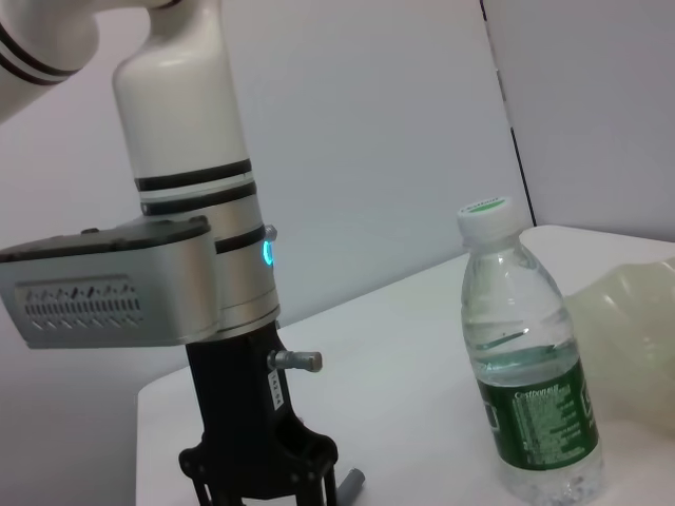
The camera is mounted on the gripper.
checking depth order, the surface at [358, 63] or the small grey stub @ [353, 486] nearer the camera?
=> small grey stub @ [353, 486]
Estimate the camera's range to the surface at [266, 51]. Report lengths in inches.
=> 30.4
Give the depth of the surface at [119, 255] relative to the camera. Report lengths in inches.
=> 10.3
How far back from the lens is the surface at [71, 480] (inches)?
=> 31.0
